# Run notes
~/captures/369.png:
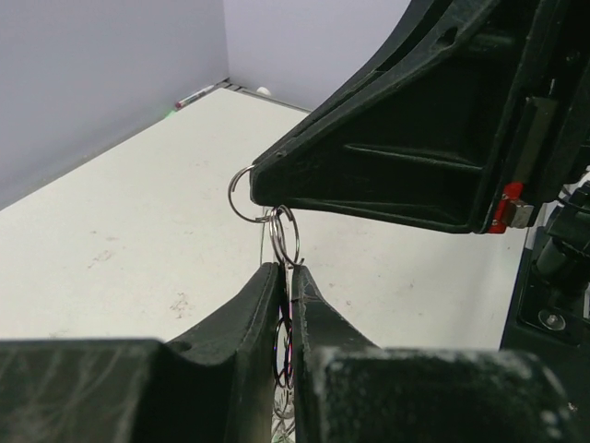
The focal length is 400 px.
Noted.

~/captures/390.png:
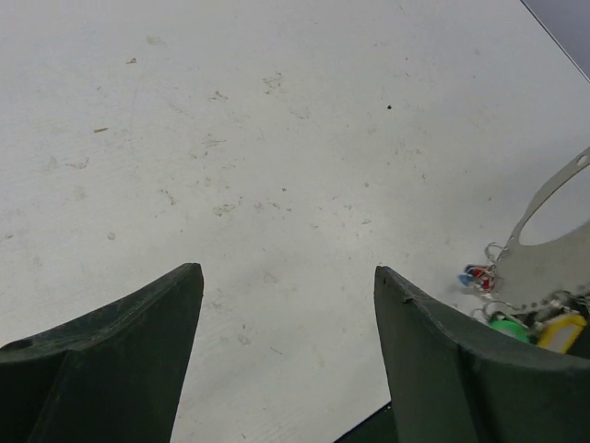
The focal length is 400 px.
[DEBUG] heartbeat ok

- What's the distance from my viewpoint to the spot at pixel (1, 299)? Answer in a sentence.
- The range from the camera to the spot at pixel (1, 299) is 307mm.
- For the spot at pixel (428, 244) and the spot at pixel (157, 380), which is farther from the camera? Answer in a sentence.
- Of the spot at pixel (428, 244) and the spot at pixel (157, 380), the camera is farther from the spot at pixel (428, 244).
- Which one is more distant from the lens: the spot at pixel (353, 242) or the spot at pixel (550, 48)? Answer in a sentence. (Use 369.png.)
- Measured from the camera, the farther of the spot at pixel (353, 242) and the spot at pixel (550, 48) is the spot at pixel (353, 242).
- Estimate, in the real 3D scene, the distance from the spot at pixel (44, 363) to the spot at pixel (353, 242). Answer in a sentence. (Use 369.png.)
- The distance from the spot at pixel (44, 363) to the spot at pixel (353, 242) is 551mm.
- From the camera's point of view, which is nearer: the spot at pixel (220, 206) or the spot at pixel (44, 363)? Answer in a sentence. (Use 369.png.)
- Of the spot at pixel (44, 363) and the spot at pixel (220, 206), the one nearer the lens is the spot at pixel (44, 363).
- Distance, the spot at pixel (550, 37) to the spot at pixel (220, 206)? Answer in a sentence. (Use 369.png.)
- Measured in 3D, the distance from the spot at pixel (550, 37) to the spot at pixel (220, 206) is 549mm.
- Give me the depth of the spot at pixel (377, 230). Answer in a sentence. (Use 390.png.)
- In camera coordinates, the spot at pixel (377, 230) has a depth of 419mm.
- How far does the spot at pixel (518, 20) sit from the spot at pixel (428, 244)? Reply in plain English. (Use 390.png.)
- Straight-line distance, the spot at pixel (428, 244) to the spot at pixel (518, 20): 481mm.
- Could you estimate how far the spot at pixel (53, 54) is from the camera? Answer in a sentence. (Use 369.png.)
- The estimated depth of the spot at pixel (53, 54) from the camera is 633mm.
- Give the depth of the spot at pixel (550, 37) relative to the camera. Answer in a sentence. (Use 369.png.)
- The spot at pixel (550, 37) lies at roughly 115mm from the camera.
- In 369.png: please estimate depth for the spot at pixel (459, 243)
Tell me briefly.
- The spot at pixel (459, 243) sits 579mm from the camera.
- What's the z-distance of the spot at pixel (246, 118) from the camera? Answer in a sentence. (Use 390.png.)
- The spot at pixel (246, 118) appears at a camera distance of 433mm.
